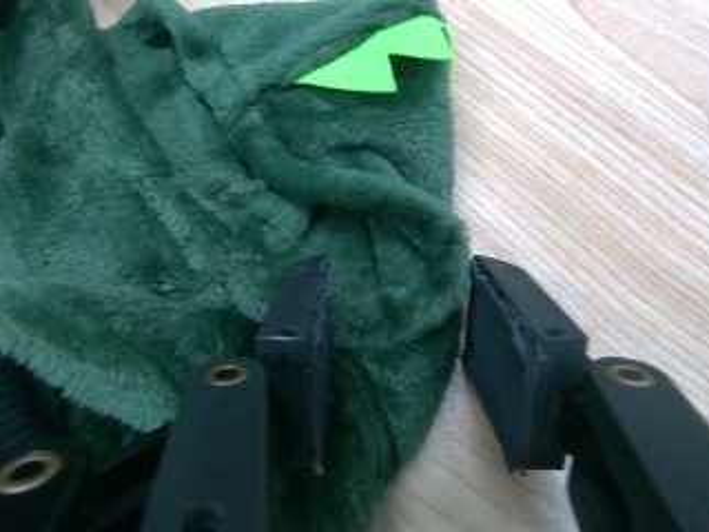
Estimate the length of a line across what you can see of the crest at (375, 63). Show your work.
Physical size ≈ 3.3 cm
Edge pixels: (308, 85), (451, 39)
Apparent size = √((451 − 308)² + (85 − 39)²) = 150 px
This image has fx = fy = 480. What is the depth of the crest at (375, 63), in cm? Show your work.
Distance from the camera = focal length × physical size / apparent size = 480 × 3.3 / 150 = 10.6 cm
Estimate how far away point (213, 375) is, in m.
0.067
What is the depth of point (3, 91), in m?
0.110
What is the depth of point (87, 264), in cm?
9.0
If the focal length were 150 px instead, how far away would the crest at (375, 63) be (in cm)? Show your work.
Distance from the camera = focal length × physical size / apparent size = 150 × 3.3 / 150 = 3.3 cm
